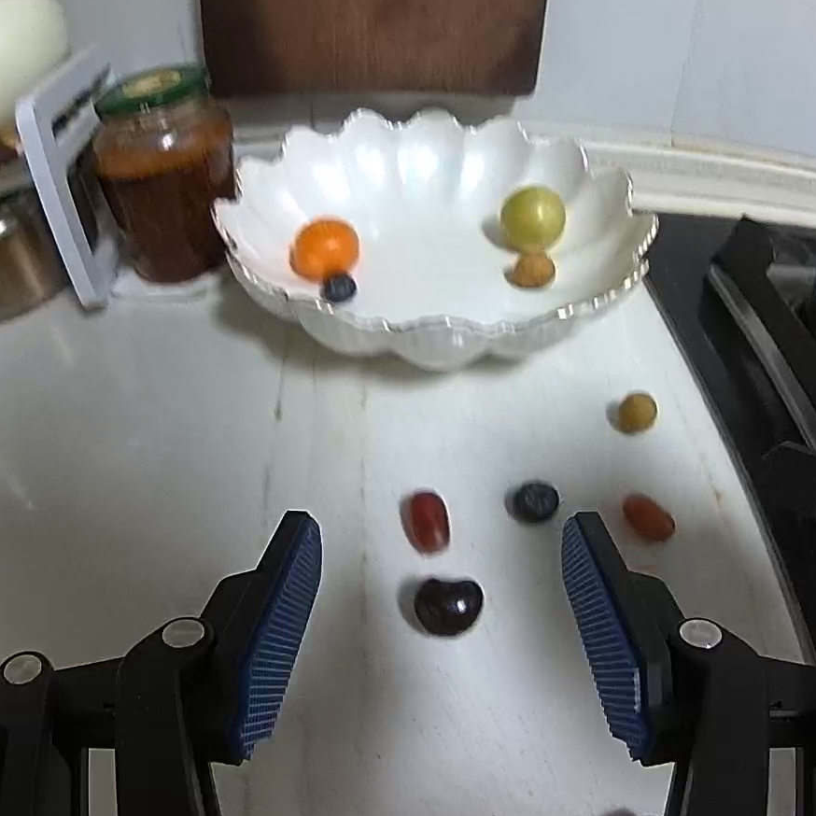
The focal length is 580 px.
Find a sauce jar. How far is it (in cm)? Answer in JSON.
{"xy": [163, 178], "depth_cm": 32.0}
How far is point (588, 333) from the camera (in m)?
0.37
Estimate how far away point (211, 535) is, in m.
0.26
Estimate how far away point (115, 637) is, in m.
0.21
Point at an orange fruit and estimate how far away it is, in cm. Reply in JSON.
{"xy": [324, 248], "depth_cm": 36.1}
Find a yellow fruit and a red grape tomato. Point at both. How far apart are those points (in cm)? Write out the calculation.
Yellow fruit: pixel (635, 414), depth ≈ 30.2 cm
Red grape tomato: pixel (427, 519), depth ≈ 25.4 cm
Difference in the image plane ≈ 12.1 cm
Depth difference = 30.2 - 25.4 = 4.8 cm
Straight-line distance = √(difference in the image plane² + depth difference²) = √(12.1² + 4.8²) = 13.0 cm
